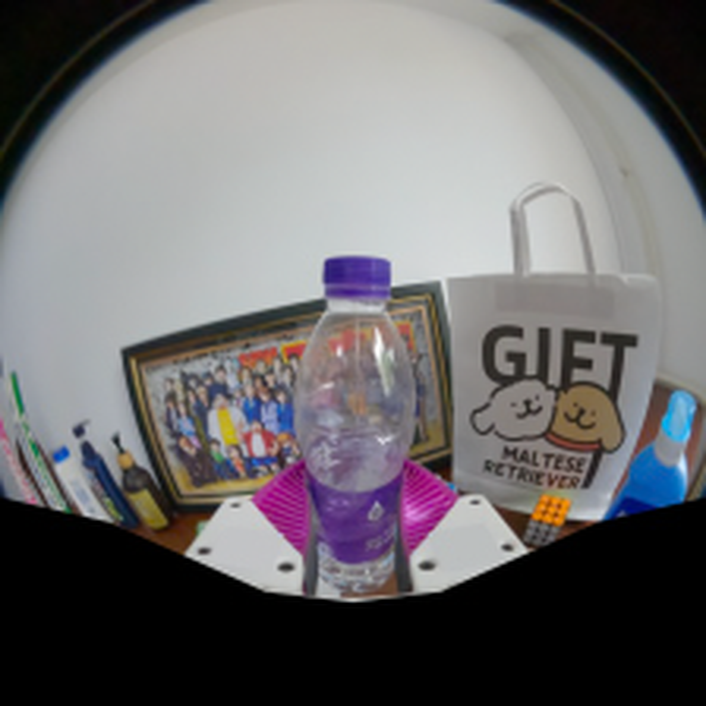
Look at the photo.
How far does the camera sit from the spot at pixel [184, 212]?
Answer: 40.5 cm
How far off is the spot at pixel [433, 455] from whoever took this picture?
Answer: 48.9 cm
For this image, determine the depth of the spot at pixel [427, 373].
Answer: 48.3 cm
